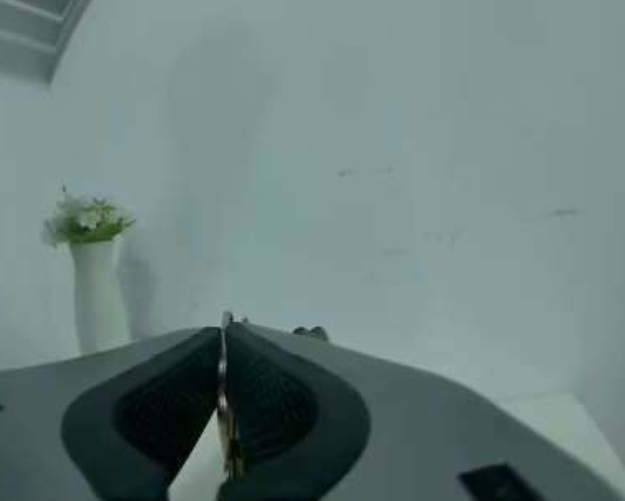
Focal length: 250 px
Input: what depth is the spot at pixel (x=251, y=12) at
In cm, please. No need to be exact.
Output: 30 centimetres, roughly.
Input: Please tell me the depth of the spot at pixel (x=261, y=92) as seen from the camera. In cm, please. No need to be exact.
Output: Depth: 33 centimetres.
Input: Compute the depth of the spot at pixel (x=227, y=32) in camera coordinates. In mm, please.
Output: Estimated at 314 millimetres.
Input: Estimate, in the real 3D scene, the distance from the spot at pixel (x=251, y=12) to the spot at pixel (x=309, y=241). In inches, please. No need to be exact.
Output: 16 inches
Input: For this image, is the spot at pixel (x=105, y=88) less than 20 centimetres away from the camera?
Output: No
